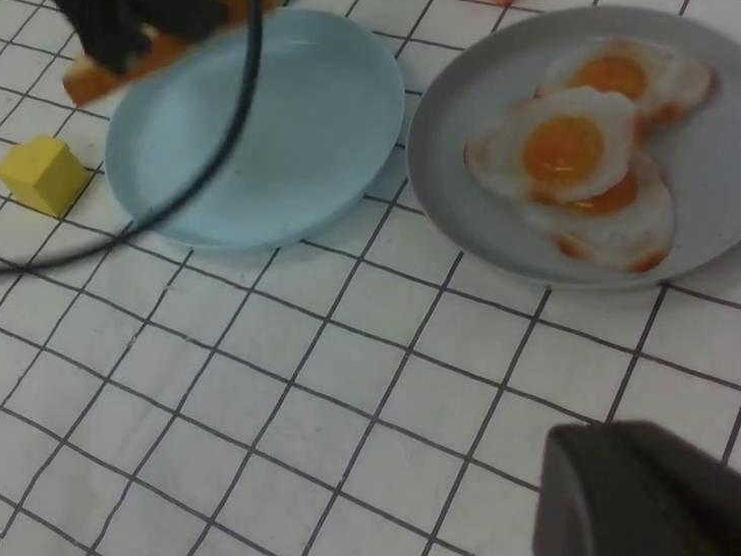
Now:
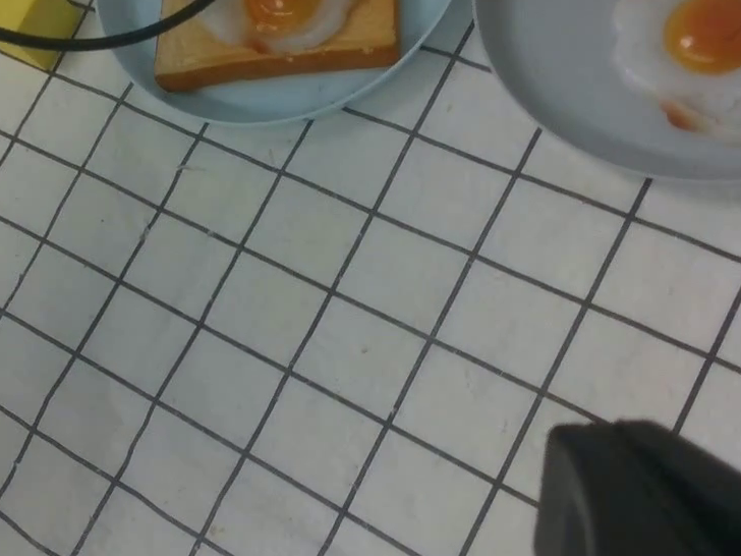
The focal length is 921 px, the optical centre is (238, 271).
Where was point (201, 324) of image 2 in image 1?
[176, 413]
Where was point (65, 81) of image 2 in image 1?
[73, 225]
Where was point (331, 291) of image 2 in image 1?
[290, 383]
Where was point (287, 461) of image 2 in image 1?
[248, 527]
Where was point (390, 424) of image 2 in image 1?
[339, 490]
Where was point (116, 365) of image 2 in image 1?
[99, 449]
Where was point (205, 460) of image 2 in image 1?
[174, 529]
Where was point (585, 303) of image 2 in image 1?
[501, 386]
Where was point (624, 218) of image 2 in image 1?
[530, 320]
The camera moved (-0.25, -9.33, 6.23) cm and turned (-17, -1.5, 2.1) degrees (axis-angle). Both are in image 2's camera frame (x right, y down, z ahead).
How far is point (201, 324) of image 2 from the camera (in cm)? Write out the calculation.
In image 1: (176, 413)
Lens distortion: small
Corrected for the turn = (176, 413) rotated by (17, 1.5, -2.1) degrees = (201, 139)
Parallax in y = 139 − 324 = -185 px
Pixels from centre = 139 − 271 = -132 px
Depth = (focal length × move down − pixels from centre × move ahead) ÷ parallax = (921 × (-9.33) − (-132) × 6.23) ÷ (-185) = (-8592.93 − (-822.36)) ÷ (-185) = -7770.57 ÷ (-185) = 42.0 cm
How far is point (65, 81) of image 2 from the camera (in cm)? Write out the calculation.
In image 1: (73, 225)
Lens distortion: small
Corrected for the turn = (73, 225) rotated by (17, 1.5, -2.1) degrees = (82, -55)
Parallax in y = -55 − 81 = -136 px
Pixels from centre = -55 − 271 = -326 px
Depth = (focal length × move down − pixels from centre × move ahead) ÷ parallax = (921 × (-9.33) − (-326) × 6.23) ÷ (-136) = (-8592.93 − (-2030.98)) ÷ (-136) = -6561.95 ÷ (-136) = 48.2 cm
